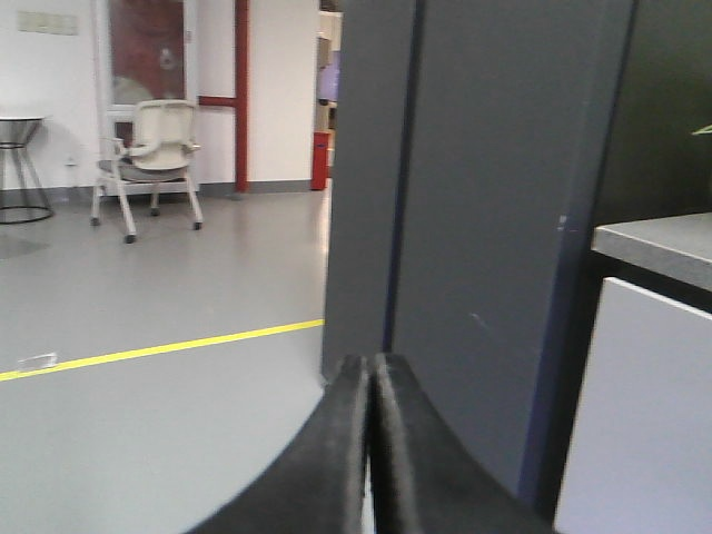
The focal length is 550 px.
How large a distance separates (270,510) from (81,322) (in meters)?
2.558

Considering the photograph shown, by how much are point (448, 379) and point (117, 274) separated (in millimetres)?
2191

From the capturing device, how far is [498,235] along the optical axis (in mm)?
1088

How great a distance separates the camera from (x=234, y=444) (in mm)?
1619

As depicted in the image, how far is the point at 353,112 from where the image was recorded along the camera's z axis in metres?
1.574

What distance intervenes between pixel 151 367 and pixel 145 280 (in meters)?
0.932

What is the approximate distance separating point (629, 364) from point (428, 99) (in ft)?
2.305

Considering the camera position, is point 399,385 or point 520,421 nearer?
point 399,385

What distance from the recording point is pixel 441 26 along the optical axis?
1.200 meters

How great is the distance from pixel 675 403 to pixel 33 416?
5.626 feet

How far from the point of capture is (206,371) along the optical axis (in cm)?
201.3

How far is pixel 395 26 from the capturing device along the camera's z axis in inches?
52.98

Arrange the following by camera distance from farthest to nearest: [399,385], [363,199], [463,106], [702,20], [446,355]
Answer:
1. [363,199]
2. [446,355]
3. [463,106]
4. [702,20]
5. [399,385]

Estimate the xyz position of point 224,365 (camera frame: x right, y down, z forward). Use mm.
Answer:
(-448, 460, 2057)

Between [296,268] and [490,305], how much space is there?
2119 mm

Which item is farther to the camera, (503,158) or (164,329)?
(164,329)

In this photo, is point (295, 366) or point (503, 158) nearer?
point (503, 158)

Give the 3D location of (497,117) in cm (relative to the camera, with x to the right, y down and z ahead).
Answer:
(29.7, -24.2, 106.7)

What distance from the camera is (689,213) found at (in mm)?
1093

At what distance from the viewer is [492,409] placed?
1.146m

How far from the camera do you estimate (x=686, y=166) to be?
3.460ft

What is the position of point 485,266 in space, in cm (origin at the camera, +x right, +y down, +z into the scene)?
(29.0, 4.9, 112.8)

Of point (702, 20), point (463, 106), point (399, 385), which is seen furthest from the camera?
point (463, 106)
